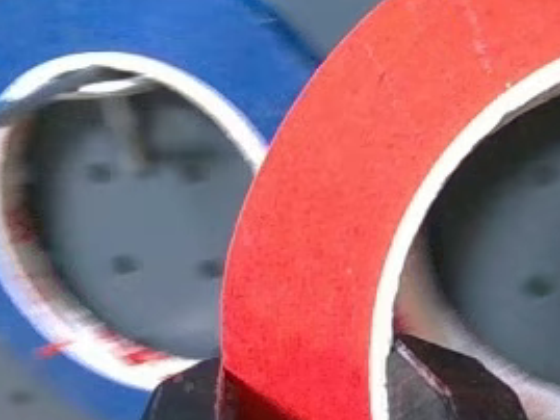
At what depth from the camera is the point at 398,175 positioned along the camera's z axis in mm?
100

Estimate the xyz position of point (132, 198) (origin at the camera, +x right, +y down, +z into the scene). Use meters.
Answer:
(-0.032, -0.002, 0.176)

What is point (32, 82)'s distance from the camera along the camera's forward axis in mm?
165

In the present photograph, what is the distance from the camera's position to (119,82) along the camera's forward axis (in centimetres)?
16.0

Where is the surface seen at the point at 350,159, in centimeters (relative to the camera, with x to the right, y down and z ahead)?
(0.8, -0.6, 10.1)

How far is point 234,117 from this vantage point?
0.151 m

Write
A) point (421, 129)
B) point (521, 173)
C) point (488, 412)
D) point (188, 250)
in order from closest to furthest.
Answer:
point (488, 412)
point (421, 129)
point (521, 173)
point (188, 250)

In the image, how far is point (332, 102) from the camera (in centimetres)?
10.3

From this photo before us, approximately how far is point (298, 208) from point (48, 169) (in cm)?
9.6

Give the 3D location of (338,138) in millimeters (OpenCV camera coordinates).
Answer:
(7, -8, 102)

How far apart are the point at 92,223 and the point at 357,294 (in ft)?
0.327

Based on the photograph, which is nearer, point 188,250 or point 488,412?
point 488,412

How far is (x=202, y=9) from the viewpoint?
14.9cm

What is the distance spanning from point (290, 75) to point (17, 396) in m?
0.127

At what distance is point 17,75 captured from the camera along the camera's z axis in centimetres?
16.7

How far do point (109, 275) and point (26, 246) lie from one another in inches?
0.80

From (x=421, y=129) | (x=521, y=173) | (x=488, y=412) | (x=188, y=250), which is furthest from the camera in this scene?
(x=188, y=250)

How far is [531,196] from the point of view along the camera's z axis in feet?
0.463

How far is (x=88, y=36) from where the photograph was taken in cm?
15.8

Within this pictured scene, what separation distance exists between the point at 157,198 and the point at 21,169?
3.2cm

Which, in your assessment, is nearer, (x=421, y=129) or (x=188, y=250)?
(x=421, y=129)

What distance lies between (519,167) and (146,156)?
2.89 inches

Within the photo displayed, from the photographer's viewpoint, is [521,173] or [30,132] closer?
[521,173]
